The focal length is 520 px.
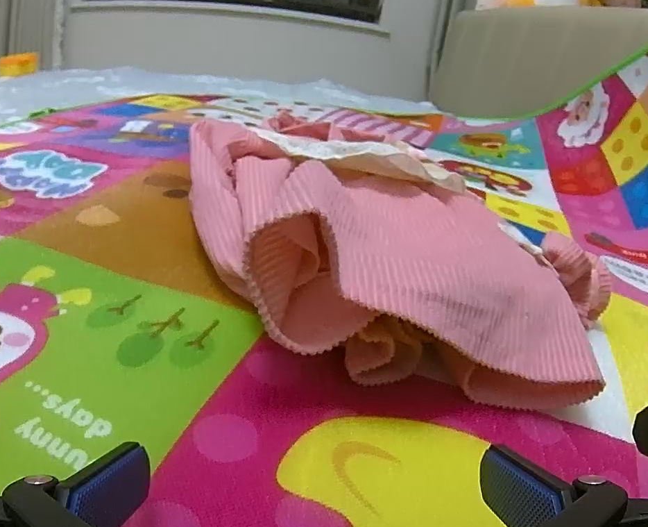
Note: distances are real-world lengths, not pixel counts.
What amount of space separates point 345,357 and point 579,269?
0.546 feet

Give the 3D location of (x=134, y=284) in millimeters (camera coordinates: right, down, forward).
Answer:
(-99, 9, 260)

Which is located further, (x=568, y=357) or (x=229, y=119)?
(x=229, y=119)

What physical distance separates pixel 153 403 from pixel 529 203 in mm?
510

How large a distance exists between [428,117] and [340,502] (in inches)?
38.78

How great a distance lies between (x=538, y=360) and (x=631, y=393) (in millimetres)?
89

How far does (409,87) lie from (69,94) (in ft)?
5.555

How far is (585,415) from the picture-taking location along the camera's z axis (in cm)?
22.1

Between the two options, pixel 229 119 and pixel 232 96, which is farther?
pixel 232 96

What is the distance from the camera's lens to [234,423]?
184mm

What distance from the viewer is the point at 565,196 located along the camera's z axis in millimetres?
632

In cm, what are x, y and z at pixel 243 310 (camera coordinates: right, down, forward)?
(-4.0, 2.3, 25.3)

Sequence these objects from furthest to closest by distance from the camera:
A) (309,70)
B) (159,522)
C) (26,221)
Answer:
(309,70), (26,221), (159,522)

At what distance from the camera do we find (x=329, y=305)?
193 mm

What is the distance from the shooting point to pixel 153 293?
25.5 centimetres

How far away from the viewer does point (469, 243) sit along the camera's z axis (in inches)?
10.43

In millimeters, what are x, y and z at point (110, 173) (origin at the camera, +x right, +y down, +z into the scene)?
(-188, -84, 428)

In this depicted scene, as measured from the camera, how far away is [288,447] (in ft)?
0.583

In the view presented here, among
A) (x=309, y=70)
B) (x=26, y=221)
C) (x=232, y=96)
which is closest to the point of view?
(x=26, y=221)

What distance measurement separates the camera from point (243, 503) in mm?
153

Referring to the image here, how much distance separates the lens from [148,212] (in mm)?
347

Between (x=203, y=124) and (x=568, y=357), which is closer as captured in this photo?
(x=568, y=357)

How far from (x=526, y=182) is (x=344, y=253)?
1.860ft
